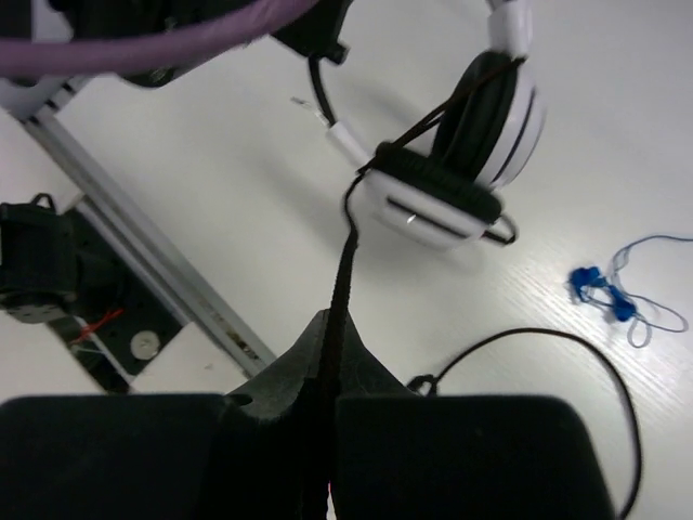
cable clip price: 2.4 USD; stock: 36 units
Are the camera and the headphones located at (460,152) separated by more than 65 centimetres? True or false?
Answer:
False.
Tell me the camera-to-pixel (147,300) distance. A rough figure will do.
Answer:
44 centimetres.
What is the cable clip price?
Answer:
The cable clip price is 2.4 USD.
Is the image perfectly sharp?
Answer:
No, the image is somewhat soft and blurry.
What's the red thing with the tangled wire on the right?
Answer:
It's blue, not red.
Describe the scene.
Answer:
A dark gripper holds a cord above a pale surface, with a pair of headphones near the top. Blue earbuds with a tangled thin wire lie to the right, and a dark cable curves across the lower right. A metal rail and some dark equipment are on the left.
